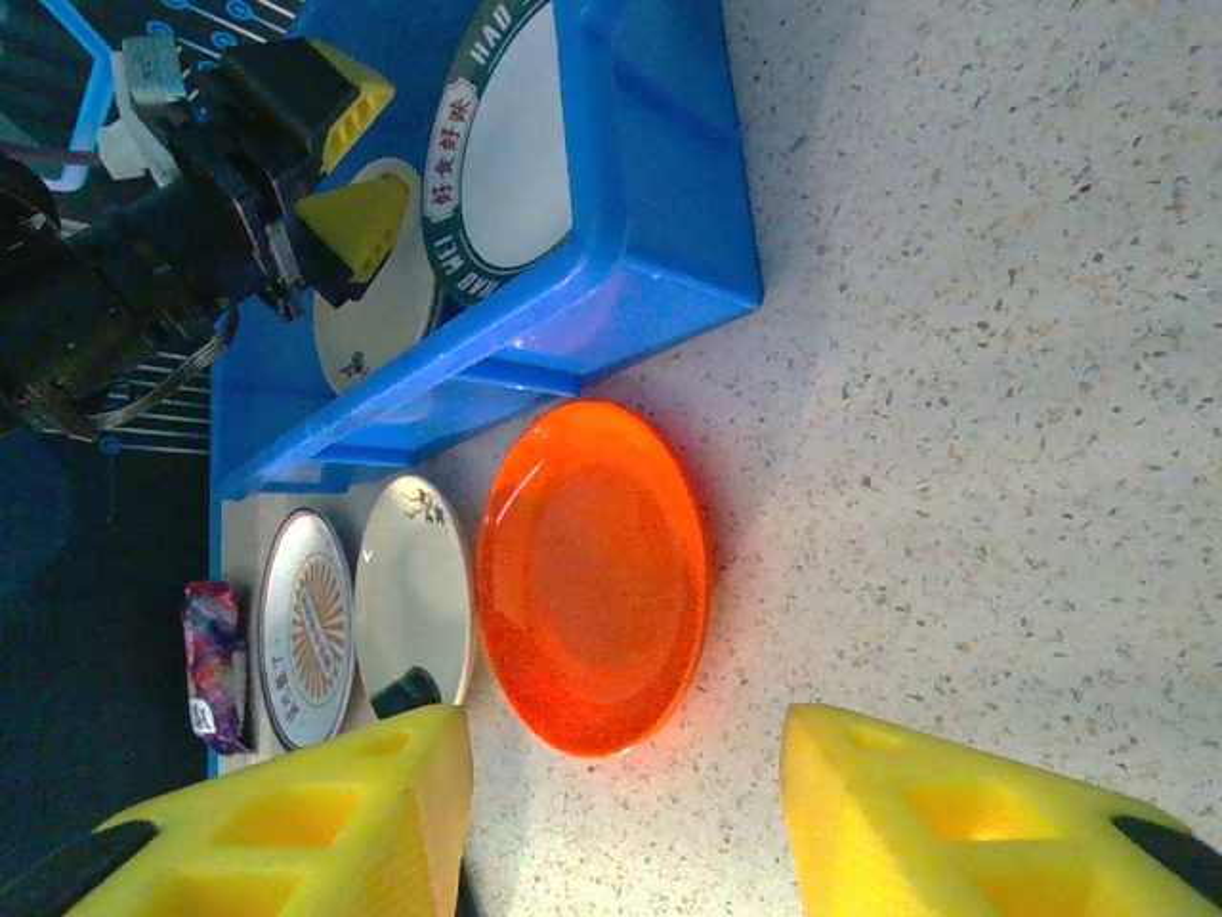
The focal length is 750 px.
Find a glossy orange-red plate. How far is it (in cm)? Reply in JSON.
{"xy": [592, 564], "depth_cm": 33.5}
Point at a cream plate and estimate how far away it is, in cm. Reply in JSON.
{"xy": [413, 568], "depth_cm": 45.9}
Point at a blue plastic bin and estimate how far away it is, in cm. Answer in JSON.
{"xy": [655, 266], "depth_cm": 22.6}
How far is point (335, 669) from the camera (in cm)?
52.3
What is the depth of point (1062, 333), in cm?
20.5
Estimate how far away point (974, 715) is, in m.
0.214
